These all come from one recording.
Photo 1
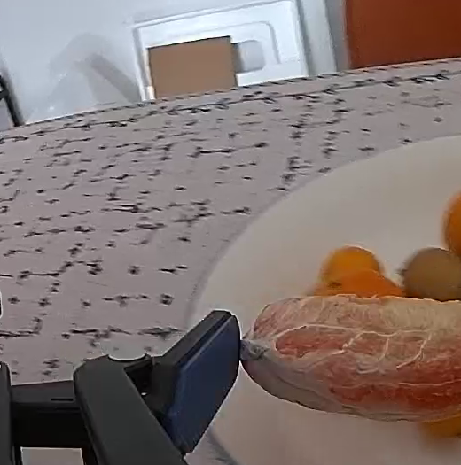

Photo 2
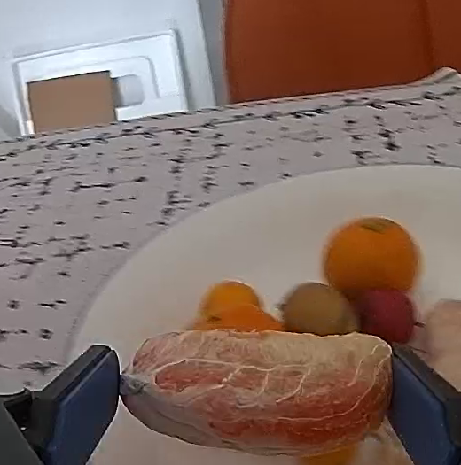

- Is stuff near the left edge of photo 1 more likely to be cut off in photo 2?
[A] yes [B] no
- [A] yes
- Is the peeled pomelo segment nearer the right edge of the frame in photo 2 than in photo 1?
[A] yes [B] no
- [B] no
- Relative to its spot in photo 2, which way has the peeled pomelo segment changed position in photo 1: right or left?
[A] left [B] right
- [B] right
